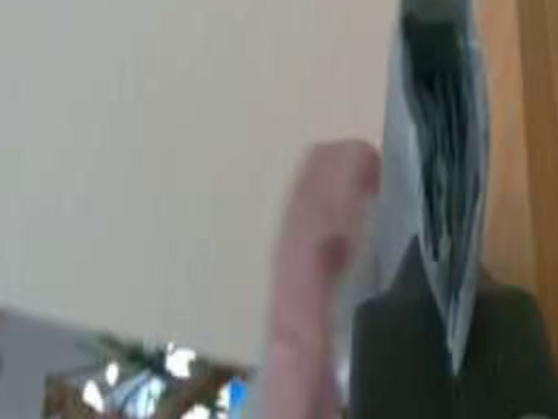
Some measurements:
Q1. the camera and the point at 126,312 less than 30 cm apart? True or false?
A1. False.

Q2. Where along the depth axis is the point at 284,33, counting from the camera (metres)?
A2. 0.517 m.

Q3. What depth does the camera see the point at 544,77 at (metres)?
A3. 0.252 m.

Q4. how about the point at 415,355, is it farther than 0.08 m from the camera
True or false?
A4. True.

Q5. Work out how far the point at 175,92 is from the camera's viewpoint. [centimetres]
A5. 56.3 cm.

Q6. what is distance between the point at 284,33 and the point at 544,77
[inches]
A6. 11.3 in.

